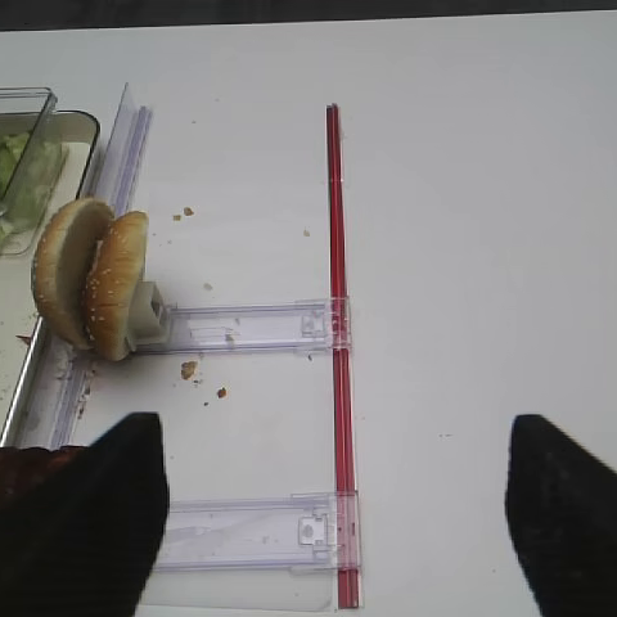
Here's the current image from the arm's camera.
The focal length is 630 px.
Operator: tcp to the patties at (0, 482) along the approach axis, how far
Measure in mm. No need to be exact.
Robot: 140mm
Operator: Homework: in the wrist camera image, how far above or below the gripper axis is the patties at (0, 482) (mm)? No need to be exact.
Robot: down: 116mm
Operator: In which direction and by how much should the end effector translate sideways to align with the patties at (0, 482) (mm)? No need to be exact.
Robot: left: 154mm
